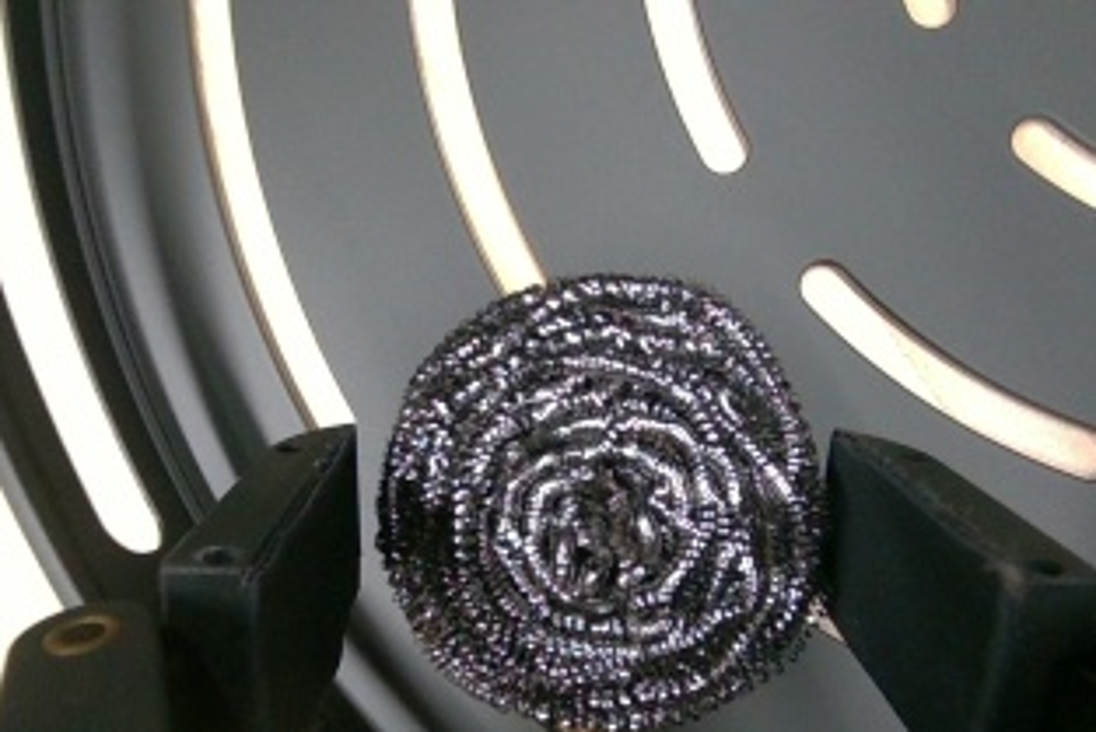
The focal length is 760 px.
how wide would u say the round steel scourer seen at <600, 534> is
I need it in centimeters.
~4.6cm
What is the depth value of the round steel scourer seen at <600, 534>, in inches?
~3.1in
